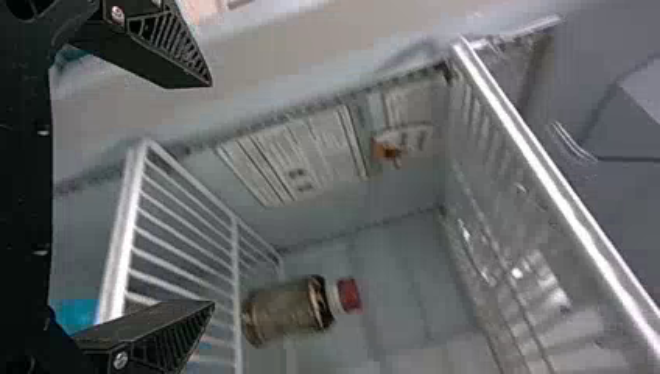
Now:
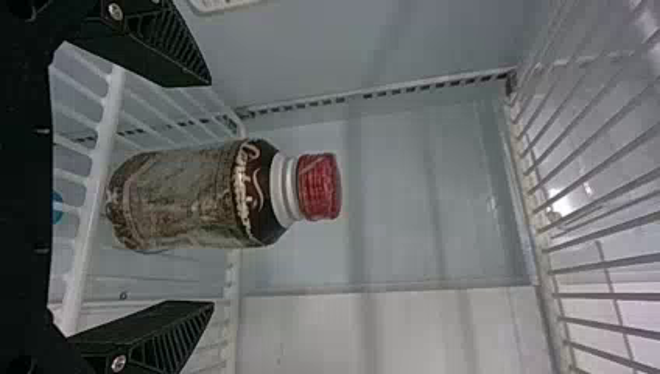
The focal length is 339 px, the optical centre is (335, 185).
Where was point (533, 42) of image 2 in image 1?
[445, 193]
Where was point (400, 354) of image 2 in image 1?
out of view
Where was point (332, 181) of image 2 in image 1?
[356, 291]
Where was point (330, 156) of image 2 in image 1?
[352, 279]
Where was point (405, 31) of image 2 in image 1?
[376, 197]
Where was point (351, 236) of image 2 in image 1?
[365, 321]
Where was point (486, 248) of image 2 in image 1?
[451, 314]
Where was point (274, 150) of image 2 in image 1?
[323, 279]
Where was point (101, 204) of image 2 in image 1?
[240, 322]
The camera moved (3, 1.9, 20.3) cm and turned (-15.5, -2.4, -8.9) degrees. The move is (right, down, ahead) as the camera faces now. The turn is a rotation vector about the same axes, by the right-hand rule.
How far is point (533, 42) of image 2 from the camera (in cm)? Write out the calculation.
Match in image 1: (445, 193)
Lens distortion: small
Corrected for the turn = (445, 193) rotated by (15.5, 2.4, 8.9) degrees = (468, 118)
Parallax in y = 118 - 42 = 76 px
Pixels from centre = 118 - 185 = -67 px
Depth = (focal length * move down - pixels from centre * move ahead) / parallax = (339 * 1.9 - (-67) * 20.3) / 76 = (644.1 - (-1360.1)) / 76 = 2004.2 / 76 = 26.4 cm
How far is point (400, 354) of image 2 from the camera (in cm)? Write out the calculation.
Match in image 1: out of view, so can't triangulate
Depth by eye: about 28.3 cm
